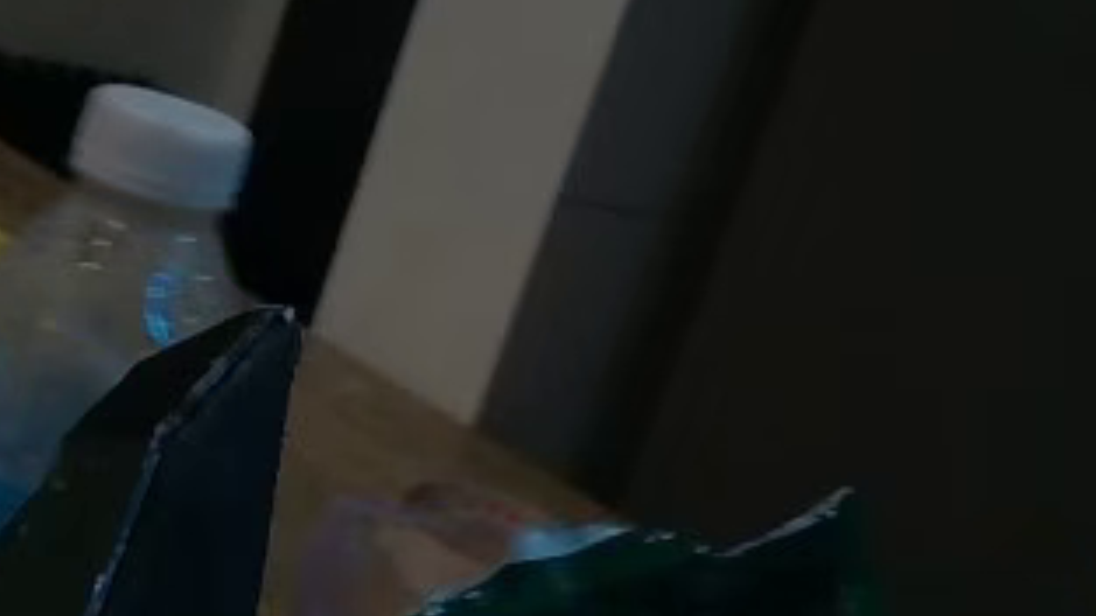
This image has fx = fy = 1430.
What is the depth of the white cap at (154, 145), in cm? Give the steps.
Actual span ≈ 3.1 cm
Opposite edges: (82, 121), (244, 176)
Apparent span = sqrt((244 - 82)^2 + (176 - 121)^2) = 171 px
Distance from the camera = focal length * actual span / apparent span = 1430 * 3.1 / 171 = 25.9 cm
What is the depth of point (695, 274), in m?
0.821
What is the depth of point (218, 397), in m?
0.091
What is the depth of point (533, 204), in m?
0.737
